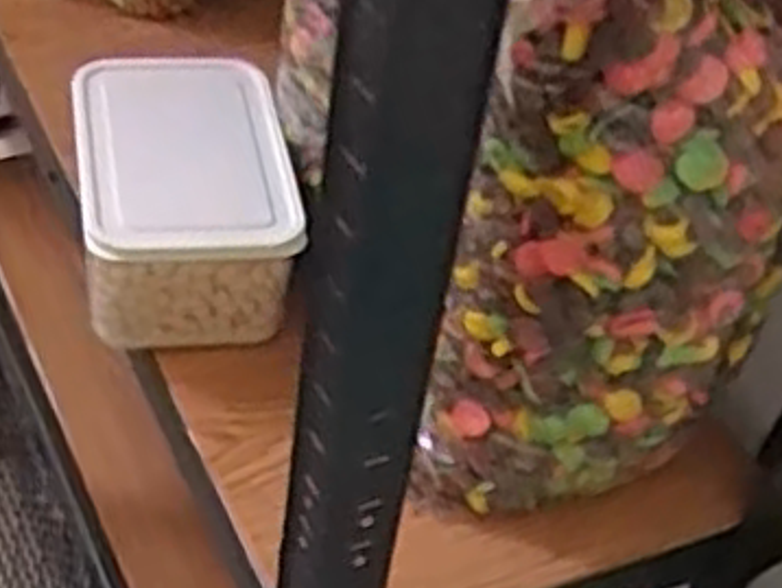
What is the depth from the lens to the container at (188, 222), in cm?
85.1
